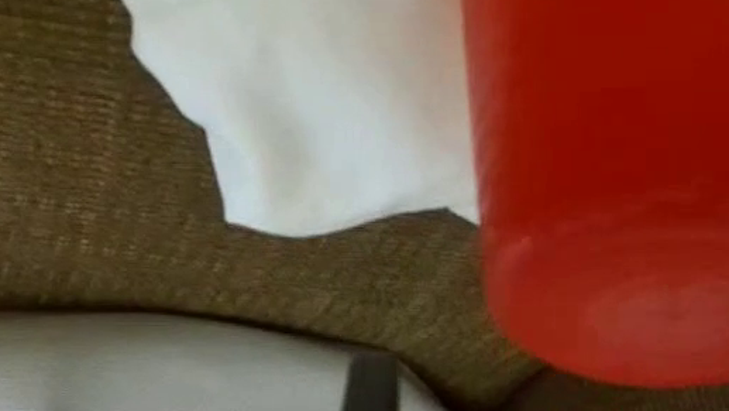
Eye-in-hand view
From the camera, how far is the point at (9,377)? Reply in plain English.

About 13.0 inches.

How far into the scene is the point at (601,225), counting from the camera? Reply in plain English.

5.7 inches or so.

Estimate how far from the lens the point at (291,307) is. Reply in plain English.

Roughly 15.0 inches from the viewpoint.

